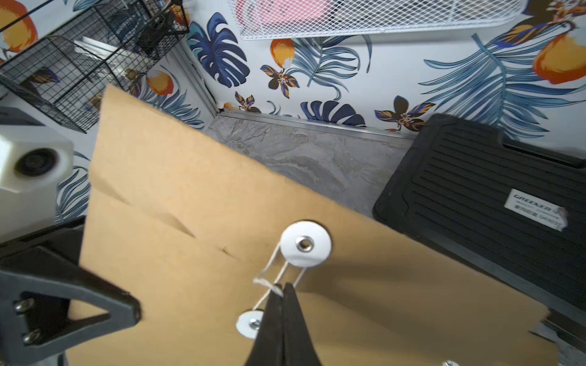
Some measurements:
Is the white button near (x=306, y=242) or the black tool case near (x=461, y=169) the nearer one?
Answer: The white button.
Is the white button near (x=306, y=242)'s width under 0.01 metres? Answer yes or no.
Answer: No.
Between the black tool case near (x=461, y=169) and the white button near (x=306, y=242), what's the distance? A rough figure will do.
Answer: Approximately 44 centimetres.
